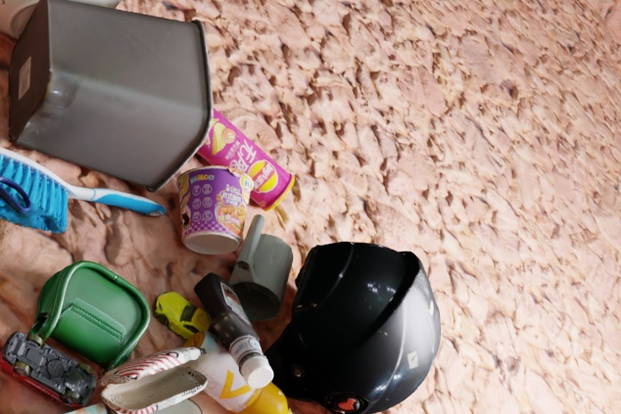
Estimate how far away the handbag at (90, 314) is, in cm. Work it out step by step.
Edges: (41, 288), (142, 334)
True size ≈ 13.7 cm
Size in pixels = √((142 − 41)² + (334 − 288)²) = 111 px
Focal length ≈ 900 px
Distance = focal length × true size / size in pixels = 900 × 13.7 / 111 = 111.1 cm
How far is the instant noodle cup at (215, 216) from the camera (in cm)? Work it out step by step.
Edges: (214, 165), (214, 255)
True size ≈ 12.8 cm
Size in pixels = 255 − 165 = 90 px
Distance = focal length × true size / size in pixels = 900 × 12.8 / 90 = 128.0 cm
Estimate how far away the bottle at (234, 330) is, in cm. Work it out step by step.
Edges: (205, 276), (262, 388)
True size ≈ 16.4 cm
Size in pixels = √((262 − 205)² + (388 − 276)²) = 126 px
Distance = focal length × true size / size in pixels = 900 × 16.4 / 126 = 117.1 cm
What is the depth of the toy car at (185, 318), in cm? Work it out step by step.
Edges: (157, 298), (208, 331)
True size ≈ 8.4 cm
Size in pixels = √((208 − 157)² + (331 − 298)²) = 61 px
Distance = focal length × true size / size in pixels = 900 × 8.4 / 61 = 123.9 cm
